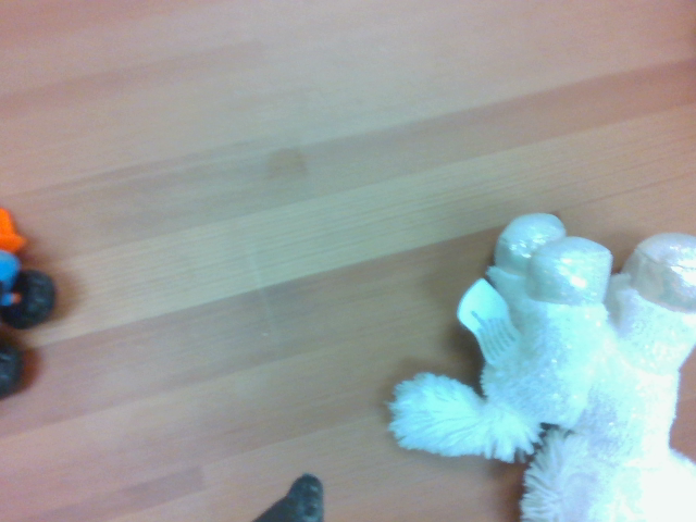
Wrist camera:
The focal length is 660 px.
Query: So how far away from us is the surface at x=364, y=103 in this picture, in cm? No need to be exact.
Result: 41 cm, roughly.
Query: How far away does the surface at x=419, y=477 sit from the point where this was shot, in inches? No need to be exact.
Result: Close to 15 in.
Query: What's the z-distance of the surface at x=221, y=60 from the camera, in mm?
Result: I'd say 404 mm.
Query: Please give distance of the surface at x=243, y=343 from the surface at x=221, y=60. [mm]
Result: Best guess: 172 mm.
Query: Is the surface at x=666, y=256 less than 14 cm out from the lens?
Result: no
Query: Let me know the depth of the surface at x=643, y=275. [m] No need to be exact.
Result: 0.34 m from the camera.
